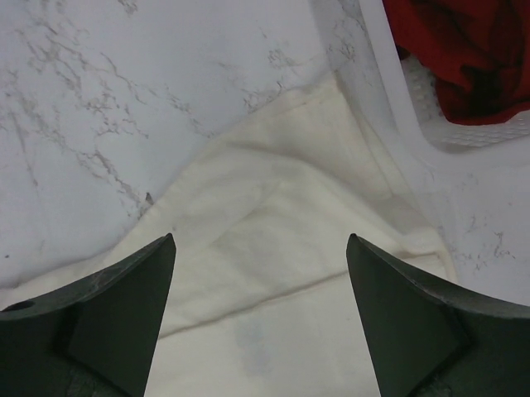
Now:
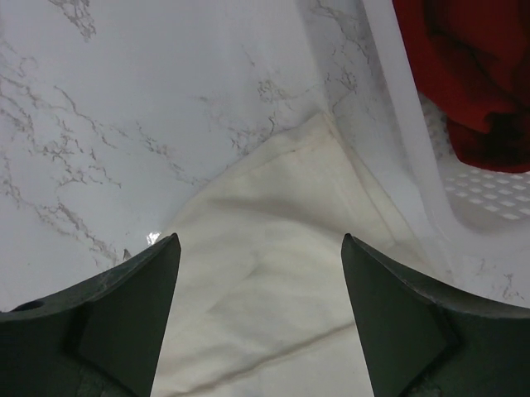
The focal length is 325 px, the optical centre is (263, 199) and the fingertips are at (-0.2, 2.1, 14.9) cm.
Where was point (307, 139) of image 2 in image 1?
[317, 91]
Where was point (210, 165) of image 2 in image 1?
[225, 121]
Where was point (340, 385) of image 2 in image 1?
[336, 330]
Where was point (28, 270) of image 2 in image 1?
[66, 207]
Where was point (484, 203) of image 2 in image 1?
[460, 141]
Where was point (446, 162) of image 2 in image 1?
[436, 122]
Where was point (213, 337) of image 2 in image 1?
[218, 274]
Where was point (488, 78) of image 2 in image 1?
[466, 39]
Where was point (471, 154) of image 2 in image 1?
[457, 113]
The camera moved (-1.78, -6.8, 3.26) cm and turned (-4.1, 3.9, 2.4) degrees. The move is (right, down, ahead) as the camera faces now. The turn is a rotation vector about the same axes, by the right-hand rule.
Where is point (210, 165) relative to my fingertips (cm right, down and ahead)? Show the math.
Same point in image 1: (225, 121)
Lens distortion: small
Without the rotation = (225, 121) rotated by (4.1, -3.9, -2.4) degrees = (198, 97)
Shift in y = 97 − 165 = -68 px
Pixels from centre = 97 − 199 = -102 px
Depth = (focal length × move down − pixels from centre × move ahead) / shift = (325 × (-6.8) − (-102) × 3.26) / (-68) = (-2210 − (-332.52)) / (-68) = -1877.48 / (-68) = 27.6 cm
Right of the camera = (x − centre x) × depth / focal length = (210 − 263) × 27.6 / 325 = -4.5 cm
Down from the camera = (y − centre y) × depth / focal length = (165 − 199) × 27.6 / 325 = -2.9 cm
From the fingertips = (right, down, depth) − fingertips = (-4.5, -2.9, 27.6) − (-0.2, 2.1, 14.9) = (-4.3, -5.0, 12.7) cm
If I closed now, would that point be between the fingertips? no
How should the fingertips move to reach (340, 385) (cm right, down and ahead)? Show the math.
Same point in image 1: (336, 330)
Lens distortion: small
Without the rotation = (336, 330) rotated by (4.1, -3.9, -2.4) degrees = (316, 300)
Shift in y = 300 − 385 = -85 px
Pixels from centre = 300 − 199 = 101 px
Depth = (focal length × move down − pixels from centre × move ahead) / shift = (325 × (-6.8) − 101 × 3.26) / (-85) = (-2210 − 329.26) / (-85) = -2539.26 / (-85) = 29.9 cm
Right of the camera ≈ 7.2 cm
Down from the camera ≈ 17.4 cm
From the fingertips = (right, down, depth) − fingertips = (7.2, 17.4, 29.9) − (-0.2, 2.1, 14.9) = (7.4, 15.3, 15.0) cm
If I closed now, would that point be between the fingertips? no
